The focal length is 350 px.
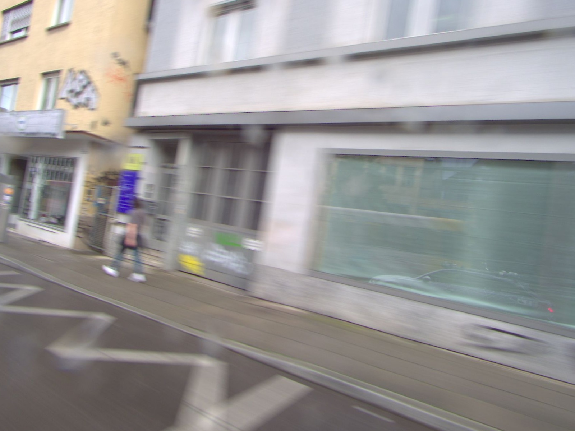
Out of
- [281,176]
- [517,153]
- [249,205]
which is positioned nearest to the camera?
[517,153]

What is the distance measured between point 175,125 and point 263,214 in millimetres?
2952

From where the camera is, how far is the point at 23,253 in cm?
848

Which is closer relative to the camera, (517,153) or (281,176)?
(517,153)

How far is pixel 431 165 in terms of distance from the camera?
537 cm

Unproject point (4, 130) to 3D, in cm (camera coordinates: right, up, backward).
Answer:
(-941, 270, -1190)

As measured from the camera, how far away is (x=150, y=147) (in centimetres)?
905

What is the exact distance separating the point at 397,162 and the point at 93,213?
9143mm

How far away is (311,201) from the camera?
6.30 meters

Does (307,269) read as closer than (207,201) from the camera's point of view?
Yes

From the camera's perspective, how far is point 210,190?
8.01 metres

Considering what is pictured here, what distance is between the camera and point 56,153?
11.3m

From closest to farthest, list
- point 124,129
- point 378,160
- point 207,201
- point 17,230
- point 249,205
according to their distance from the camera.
point 378,160 < point 249,205 < point 207,201 < point 124,129 < point 17,230

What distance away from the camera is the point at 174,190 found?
325 inches

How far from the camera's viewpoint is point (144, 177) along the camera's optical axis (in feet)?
29.6

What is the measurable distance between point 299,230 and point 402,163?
2.06 m

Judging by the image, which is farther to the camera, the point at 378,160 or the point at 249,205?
the point at 249,205

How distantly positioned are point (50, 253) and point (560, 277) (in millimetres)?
10869

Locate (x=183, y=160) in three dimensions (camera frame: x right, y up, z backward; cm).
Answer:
(-240, 123, -826)

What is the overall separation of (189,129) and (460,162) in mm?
5716

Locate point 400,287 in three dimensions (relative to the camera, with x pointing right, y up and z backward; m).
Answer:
(1.73, -1.06, -5.37)

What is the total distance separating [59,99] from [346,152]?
10405mm

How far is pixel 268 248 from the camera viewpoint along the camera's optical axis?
21.8 feet
